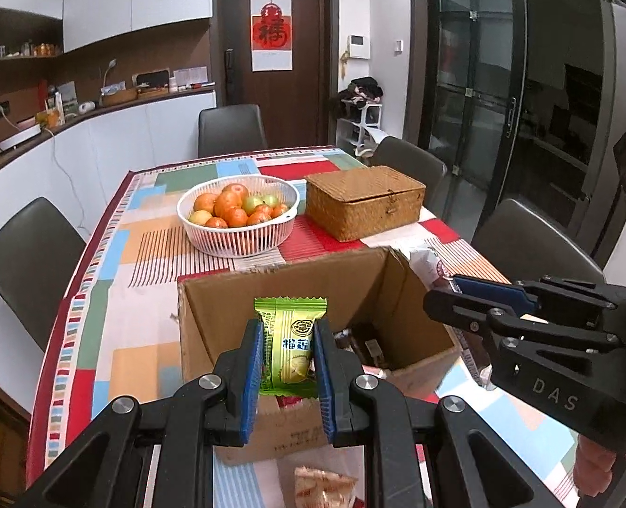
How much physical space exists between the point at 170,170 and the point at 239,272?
2.914 ft

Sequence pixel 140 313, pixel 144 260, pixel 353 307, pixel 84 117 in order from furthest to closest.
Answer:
1. pixel 84 117
2. pixel 144 260
3. pixel 140 313
4. pixel 353 307

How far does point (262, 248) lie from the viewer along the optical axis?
1.781ft

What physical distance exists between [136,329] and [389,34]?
2333 mm

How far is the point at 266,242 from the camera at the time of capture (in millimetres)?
537

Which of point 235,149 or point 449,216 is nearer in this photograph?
point 235,149

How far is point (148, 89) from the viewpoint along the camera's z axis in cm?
147.8

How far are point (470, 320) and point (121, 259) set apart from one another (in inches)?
24.17

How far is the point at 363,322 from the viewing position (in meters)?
0.388

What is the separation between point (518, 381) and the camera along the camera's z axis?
78mm

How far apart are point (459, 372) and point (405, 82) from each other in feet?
6.418

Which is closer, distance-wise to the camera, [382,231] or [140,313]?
[140,313]

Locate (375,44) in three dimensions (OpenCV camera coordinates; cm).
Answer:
(54.3, -167.7, 184.5)

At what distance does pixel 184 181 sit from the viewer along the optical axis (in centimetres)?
85.5

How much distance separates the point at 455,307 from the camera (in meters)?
0.136

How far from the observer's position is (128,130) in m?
1.477

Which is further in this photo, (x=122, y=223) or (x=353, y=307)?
(x=122, y=223)

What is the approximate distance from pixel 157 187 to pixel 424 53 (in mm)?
1807

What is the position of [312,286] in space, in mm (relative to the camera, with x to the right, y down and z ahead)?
(0, 35, 313)

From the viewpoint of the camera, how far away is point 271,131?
7.618 ft

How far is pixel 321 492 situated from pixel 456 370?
25.1 centimetres

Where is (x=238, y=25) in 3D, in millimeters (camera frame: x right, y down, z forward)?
(-529, -1786, 1678)

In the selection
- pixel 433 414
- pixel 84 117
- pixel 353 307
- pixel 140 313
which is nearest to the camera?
pixel 433 414
